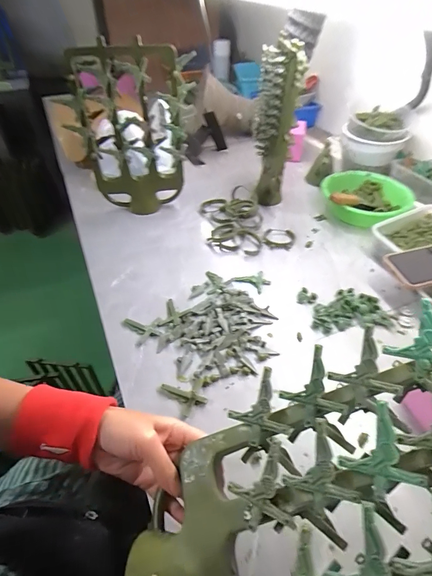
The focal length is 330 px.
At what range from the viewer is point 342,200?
73.5 cm

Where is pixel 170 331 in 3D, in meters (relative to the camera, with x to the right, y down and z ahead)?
(-0.076, 0.072, 0.553)

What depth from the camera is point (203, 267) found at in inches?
26.11

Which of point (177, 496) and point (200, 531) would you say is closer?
point (200, 531)

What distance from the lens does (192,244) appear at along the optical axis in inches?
28.55

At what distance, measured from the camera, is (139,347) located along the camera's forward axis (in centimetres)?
53.3

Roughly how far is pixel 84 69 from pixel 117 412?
650 mm

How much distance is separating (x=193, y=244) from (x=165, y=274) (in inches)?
4.30

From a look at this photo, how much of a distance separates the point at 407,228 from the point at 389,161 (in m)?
0.273

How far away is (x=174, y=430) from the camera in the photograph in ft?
1.150

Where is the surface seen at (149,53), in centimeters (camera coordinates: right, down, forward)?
(-13.0, -45.8, 64.3)

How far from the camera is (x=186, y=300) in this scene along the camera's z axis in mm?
605

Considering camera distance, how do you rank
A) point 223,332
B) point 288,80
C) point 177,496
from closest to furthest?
point 177,496 < point 223,332 < point 288,80

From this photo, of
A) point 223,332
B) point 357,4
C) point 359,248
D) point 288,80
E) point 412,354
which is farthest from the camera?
point 357,4

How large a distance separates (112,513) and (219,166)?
3.081ft

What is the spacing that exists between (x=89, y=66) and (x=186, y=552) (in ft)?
2.537

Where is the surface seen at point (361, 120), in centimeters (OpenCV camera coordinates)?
(38.5, -44.4, 87.1)

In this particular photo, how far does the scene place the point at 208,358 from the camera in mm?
507

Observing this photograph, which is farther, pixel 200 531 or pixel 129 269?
pixel 129 269

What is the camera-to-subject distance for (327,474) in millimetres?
253

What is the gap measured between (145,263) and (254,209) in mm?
285

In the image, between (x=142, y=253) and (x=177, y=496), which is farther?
(x=142, y=253)

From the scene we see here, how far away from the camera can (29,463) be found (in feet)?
1.757
